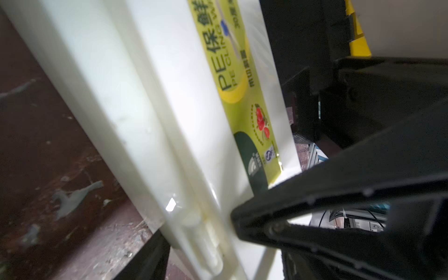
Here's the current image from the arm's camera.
[request] How do I get my jaws over to the label near (x=217, y=15)? Need all three directions.
a) left by 0 inches, down by 4 inches, forward by 1 inch
b) left by 0 inches, up by 4 inches, forward by 1 inch
[reply] b
